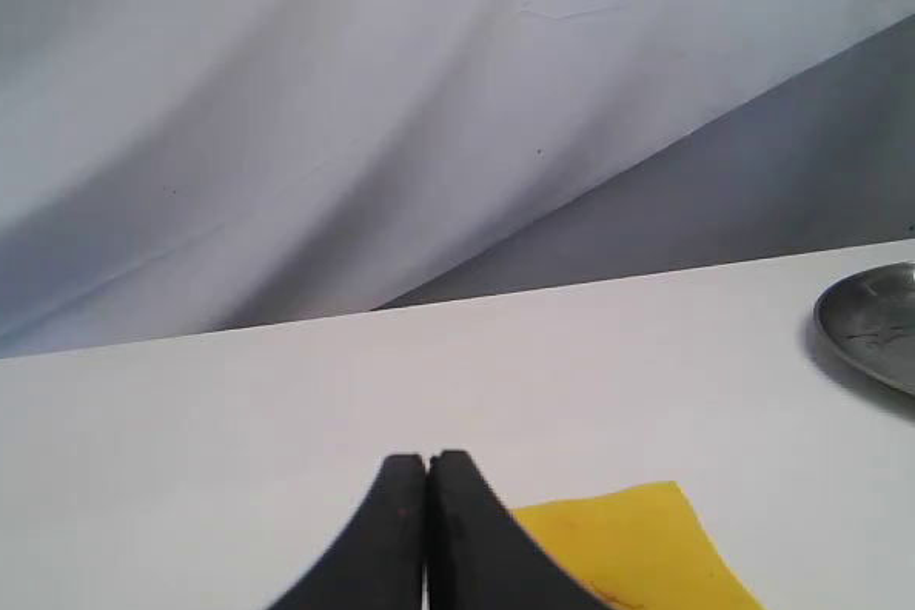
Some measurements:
<question>Am I, at my fingertips, closer than 910 mm to the plate at [878, 325]?</question>
<answer>Yes.</answer>
<question>The yellow sponge at [653, 569]: left or right of the hand? Answer in a sentence.</question>
<answer>To bring the tool in line with the yellow sponge at [653, 569], nudge it right.</answer>
<question>If the end effector travels 200 mm straight along where it's pointed, does it stop short of the yellow sponge at [653, 569]?</question>
<answer>No.</answer>
<question>Which direction along the image's vertical axis must the gripper shift to point at the yellow sponge at [653, 569]? Answer in a sentence.</question>
<answer>For the jaws to point directly at the yellow sponge at [653, 569], the camera frame direction is down.</answer>
